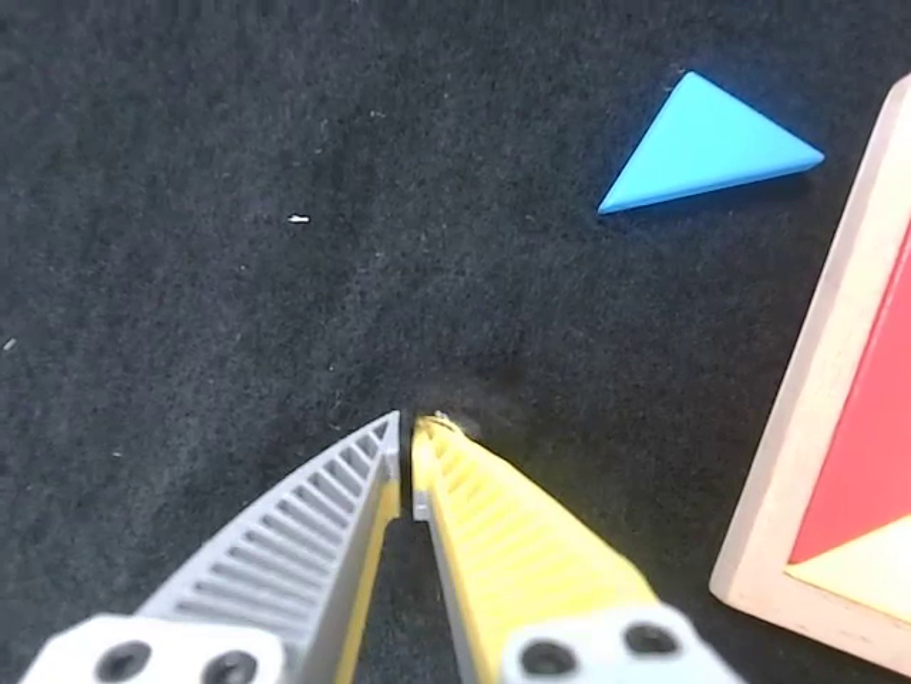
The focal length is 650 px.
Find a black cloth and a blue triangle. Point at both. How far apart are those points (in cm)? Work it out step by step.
Black cloth: at (207, 338), depth: about 14.2 cm
Blue triangle: at (706, 143), depth: about 13.7 cm
Offset in the image plane: about 11.5 cm
Depth offset = 14.2 - 13.7 = 0.5 cm
Distance = sqrt(offset in the image plane^2 + depth offset^2) = sqrt(11.5^2 + 0.5^2) = 11.5 cm
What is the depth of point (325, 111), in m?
0.146
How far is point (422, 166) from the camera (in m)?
0.145
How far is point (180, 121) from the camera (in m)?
0.146
